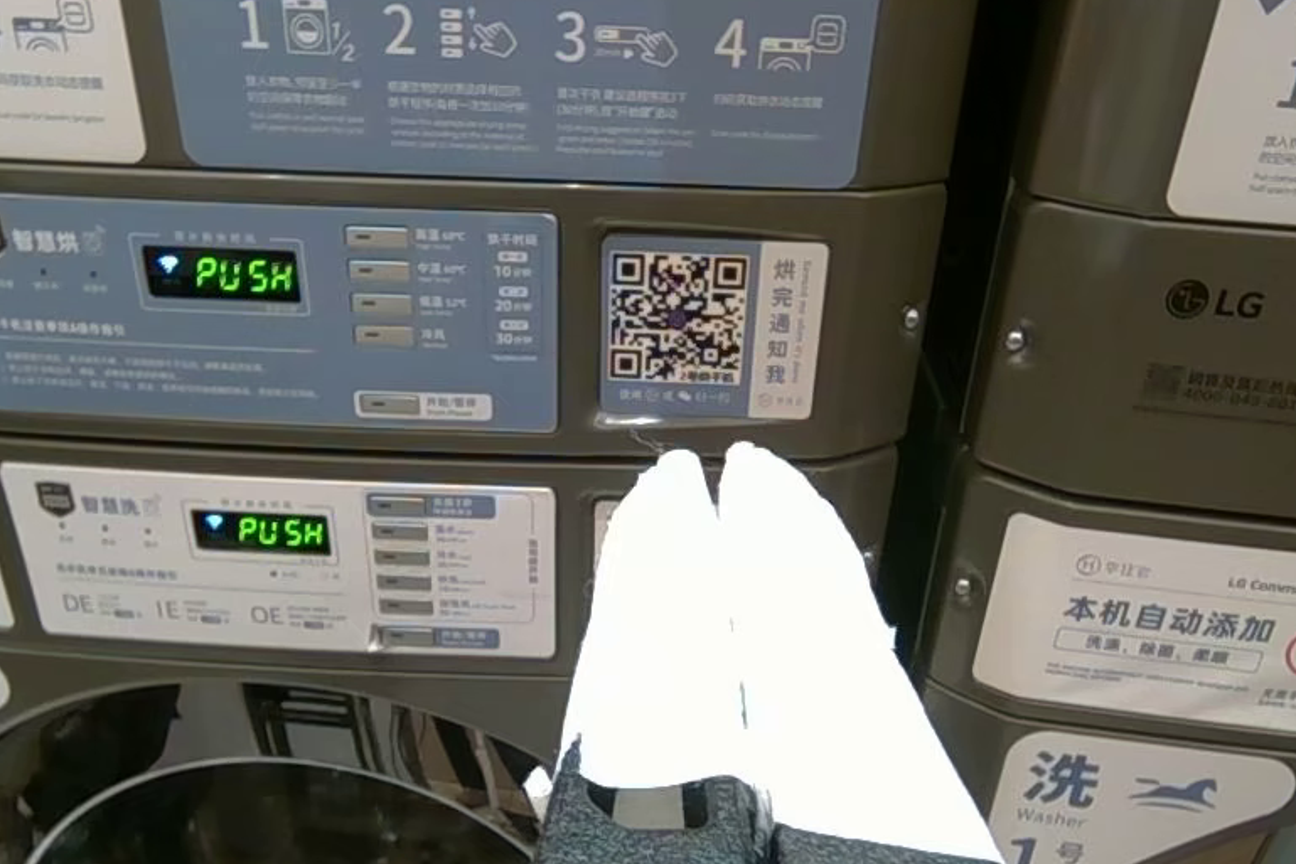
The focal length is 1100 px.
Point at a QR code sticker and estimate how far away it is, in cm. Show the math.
Location: (676, 302)
Edge pixels: (609, 315), (746, 320)
Span in pixels = √((746 - 609)² + (320 - 315)²) = 137 px
Real span ≈ 6.2 cm
Distance from the camera = focal length × real span / span in pixels = 1100 × 6.2 / 137 = 49.8 cm
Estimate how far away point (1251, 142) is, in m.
0.425
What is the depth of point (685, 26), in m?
0.431
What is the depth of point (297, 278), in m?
0.484
